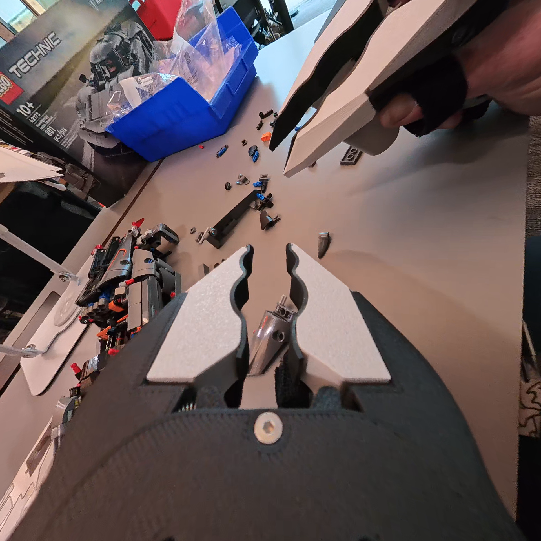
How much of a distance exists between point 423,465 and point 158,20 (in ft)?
9.62

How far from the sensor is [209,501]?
4.0 cm

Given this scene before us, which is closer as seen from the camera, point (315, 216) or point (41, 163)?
point (315, 216)

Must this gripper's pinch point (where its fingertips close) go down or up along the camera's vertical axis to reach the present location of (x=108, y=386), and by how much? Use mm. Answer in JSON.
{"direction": "down", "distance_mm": 47}

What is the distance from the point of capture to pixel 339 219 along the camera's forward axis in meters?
0.20

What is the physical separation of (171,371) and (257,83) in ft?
1.83

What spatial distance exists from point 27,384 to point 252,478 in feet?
1.62

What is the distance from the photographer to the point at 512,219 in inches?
5.42

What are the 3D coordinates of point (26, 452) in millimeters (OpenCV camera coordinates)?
(-288, 215, 268)

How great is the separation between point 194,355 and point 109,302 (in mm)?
218

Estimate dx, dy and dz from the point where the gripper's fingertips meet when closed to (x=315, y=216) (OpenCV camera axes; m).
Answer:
(0.043, -0.036, 0.066)

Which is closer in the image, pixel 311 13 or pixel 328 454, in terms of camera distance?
pixel 328 454

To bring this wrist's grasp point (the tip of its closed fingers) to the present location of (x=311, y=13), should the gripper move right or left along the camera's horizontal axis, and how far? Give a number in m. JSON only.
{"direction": "right", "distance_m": 0.479}

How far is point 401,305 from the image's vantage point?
0.479 feet

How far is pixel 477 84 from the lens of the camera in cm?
12.3

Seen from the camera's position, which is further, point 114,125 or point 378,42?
point 114,125

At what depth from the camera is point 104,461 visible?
0.146ft

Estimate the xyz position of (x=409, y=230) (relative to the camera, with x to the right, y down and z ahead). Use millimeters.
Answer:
(102, -29, 166)

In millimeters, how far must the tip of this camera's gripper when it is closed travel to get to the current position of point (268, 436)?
113

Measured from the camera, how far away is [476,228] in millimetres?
145

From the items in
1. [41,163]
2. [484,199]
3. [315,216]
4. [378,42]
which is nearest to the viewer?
[378,42]

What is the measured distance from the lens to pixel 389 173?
198mm

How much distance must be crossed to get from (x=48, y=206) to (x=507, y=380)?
1.25 metres

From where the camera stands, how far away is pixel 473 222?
147mm

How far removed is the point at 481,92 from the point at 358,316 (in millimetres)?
152

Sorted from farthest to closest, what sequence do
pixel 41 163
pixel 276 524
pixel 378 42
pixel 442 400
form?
pixel 41 163 → pixel 378 42 → pixel 442 400 → pixel 276 524

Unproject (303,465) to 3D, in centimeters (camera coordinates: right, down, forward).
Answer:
(0.6, 3.8, 4.4)
